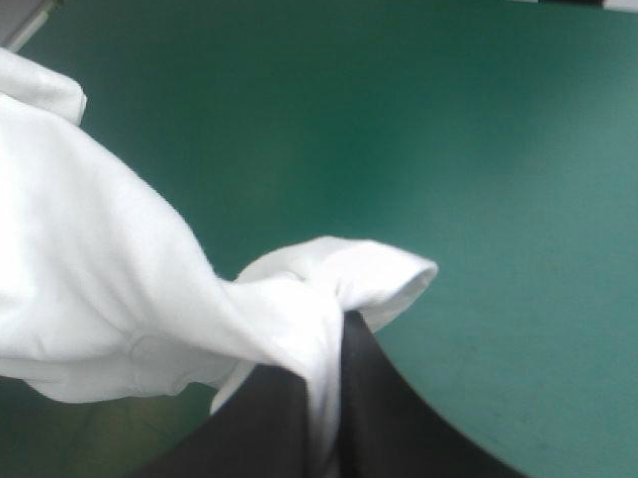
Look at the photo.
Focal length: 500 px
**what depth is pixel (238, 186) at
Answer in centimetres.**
56.7 centimetres

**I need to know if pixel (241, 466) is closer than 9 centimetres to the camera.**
Yep

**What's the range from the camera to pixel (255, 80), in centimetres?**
63.9 centimetres

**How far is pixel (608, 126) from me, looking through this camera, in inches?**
20.6 inches

